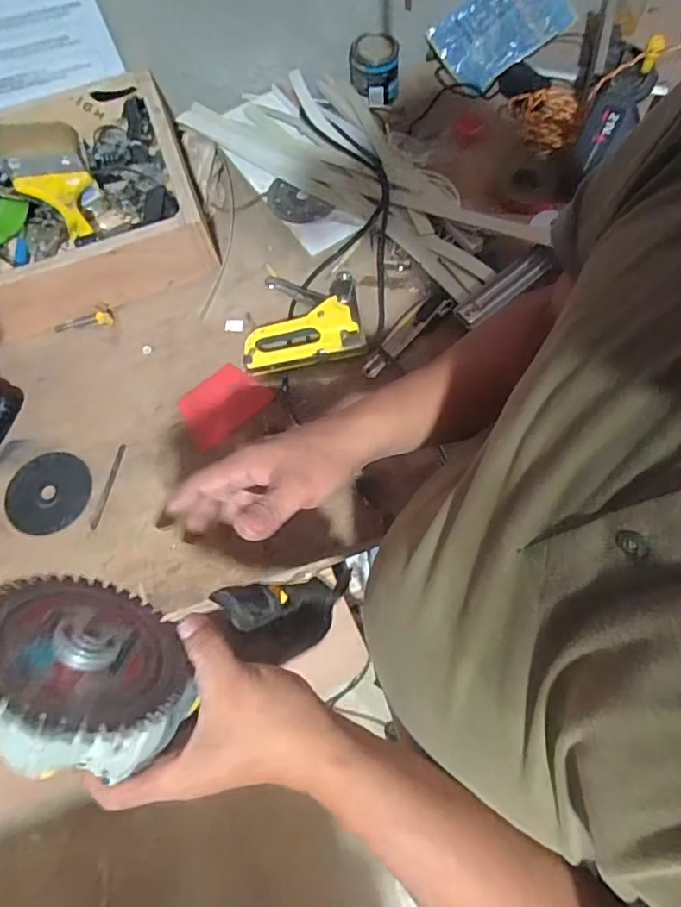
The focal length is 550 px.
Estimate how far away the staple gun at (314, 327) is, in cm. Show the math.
Edge pixels: (244, 344), (367, 344)
True span ≈ 16.1 cm
Apparent span = 367 - 244 = 123 px
Distance = focal length × true span / apparent span = 550 × 16.1 / 123 = 72.0 cm
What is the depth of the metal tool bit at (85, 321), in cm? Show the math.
Edge pixels: (57, 332), (114, 313)
True span ≈ 7.9 cm
Apparent span = √((114 - 57)² + (332 - 313)²) = 60 px
Distance = focal length × true span / apparent span = 550 × 7.9 / 60 = 72.4 cm
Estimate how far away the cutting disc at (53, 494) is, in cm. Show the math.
Edge pixels: (4, 494), (91, 494)
True span ≈ 10.3 cm
Apparent span = 91 - 4 = 87 px
Distance = focal length × true span / apparent span = 550 × 10.3 / 87 = 65.1 cm
